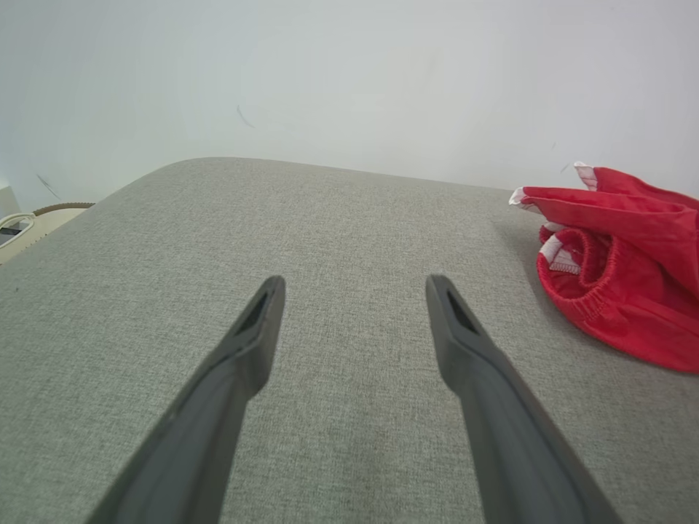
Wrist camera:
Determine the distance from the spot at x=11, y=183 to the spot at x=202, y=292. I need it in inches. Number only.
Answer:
29.8
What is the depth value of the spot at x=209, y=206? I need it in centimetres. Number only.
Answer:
33.6
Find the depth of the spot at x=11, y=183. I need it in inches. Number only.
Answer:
26.8
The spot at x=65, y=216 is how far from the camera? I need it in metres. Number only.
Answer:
0.672
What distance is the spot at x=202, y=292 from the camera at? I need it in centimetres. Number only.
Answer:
23.6
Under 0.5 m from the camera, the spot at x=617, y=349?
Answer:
yep
